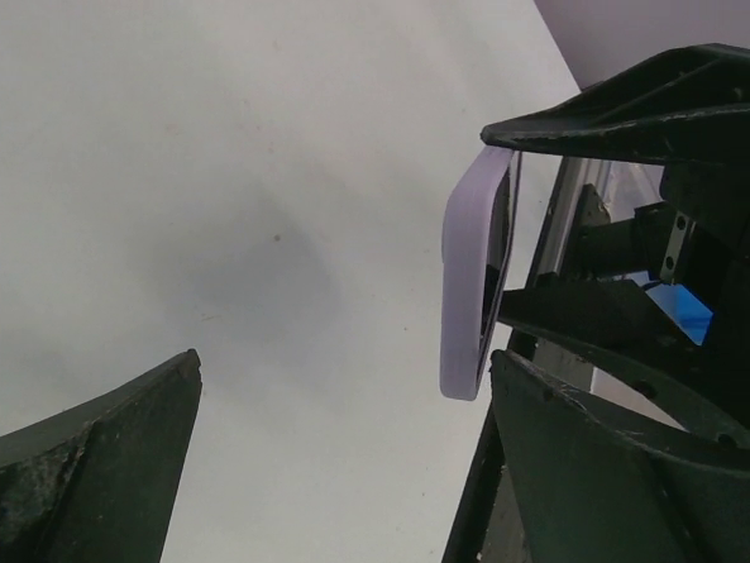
With the gripper as reference, the lilac case near (481, 208) sits to the right.
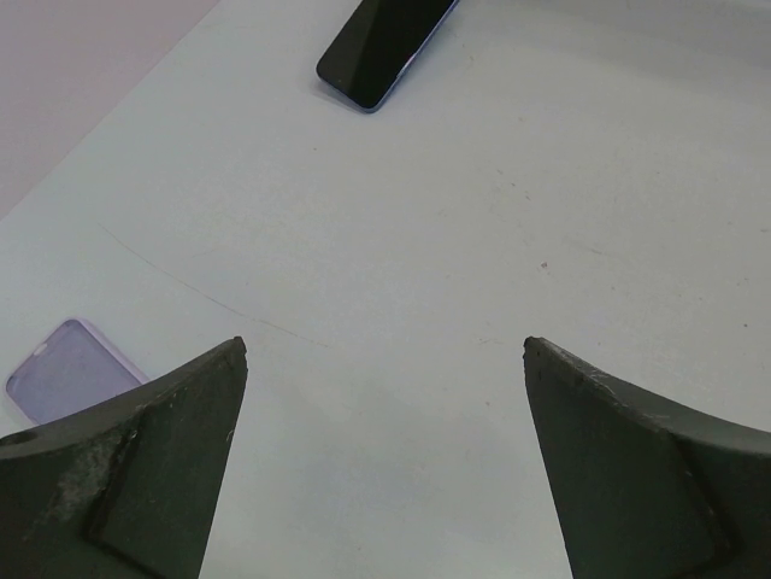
With the gripper as reference, the lilac silicone case near (76, 370) sits to the left.
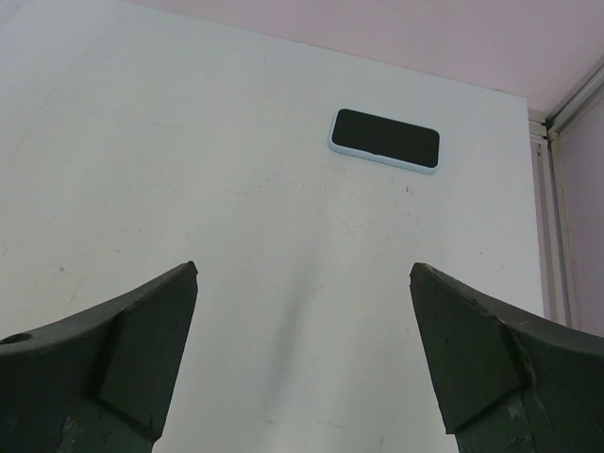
With the gripper as reference, the phone near (363, 136) sits to the right.
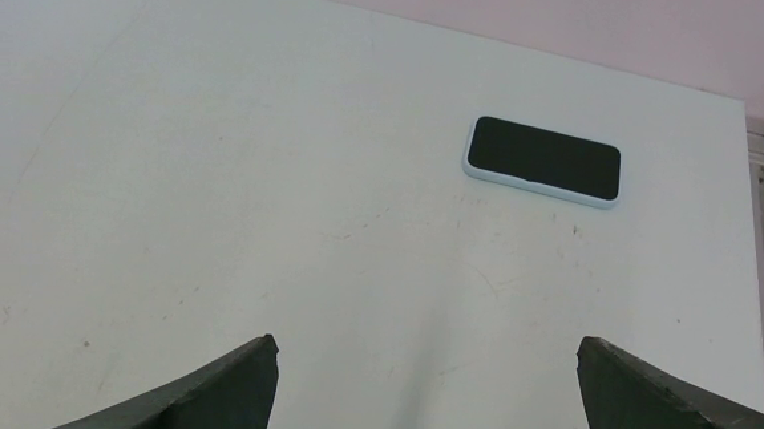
With the gripper as reference, the phone near (509, 153) sits to the right.
